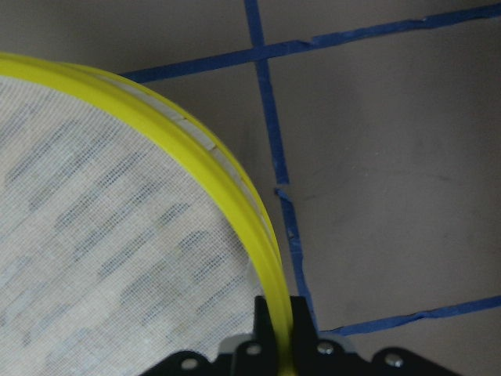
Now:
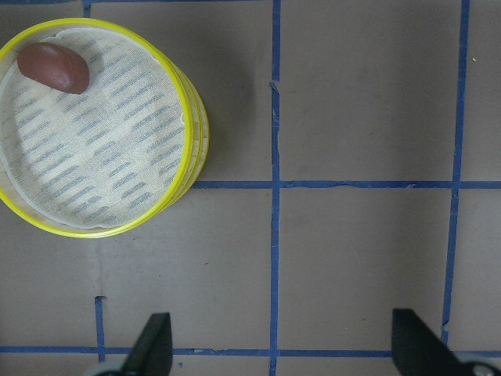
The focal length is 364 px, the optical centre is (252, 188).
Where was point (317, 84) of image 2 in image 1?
[349, 178]
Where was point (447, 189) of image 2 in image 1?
out of view
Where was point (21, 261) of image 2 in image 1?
out of view
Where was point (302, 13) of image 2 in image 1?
[306, 74]
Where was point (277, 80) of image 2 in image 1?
[286, 183]
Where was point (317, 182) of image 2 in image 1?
[376, 322]
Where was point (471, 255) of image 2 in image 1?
out of view
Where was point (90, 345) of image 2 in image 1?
out of view
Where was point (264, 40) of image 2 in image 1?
[254, 126]
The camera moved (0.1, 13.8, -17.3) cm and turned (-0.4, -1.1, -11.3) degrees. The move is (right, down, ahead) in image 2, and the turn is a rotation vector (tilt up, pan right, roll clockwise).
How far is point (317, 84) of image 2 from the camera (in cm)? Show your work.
Match in image 1: (349, 178)
Lens distortion: small
Without the rotation = (349, 178) rotated by (0.4, 1.1, 11.3) degrees = (357, 195)
Disparity in y = 195 − 84 = 111 px
Pixels from centre = 195 − 188 = 7 px
Depth = (focal length × move down − pixels from centre × move ahead) ÷ disparity = (364 × 13.8 − 7 × (-17.3)) ÷ 111 = (5023.2 − (-121.1)) ÷ 111 = 5144.3 ÷ 111 = 46.3 cm
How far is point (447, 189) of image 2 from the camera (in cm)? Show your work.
Match in image 1: out of view, so can't triangulate
Depth ≈ 47.6 cm
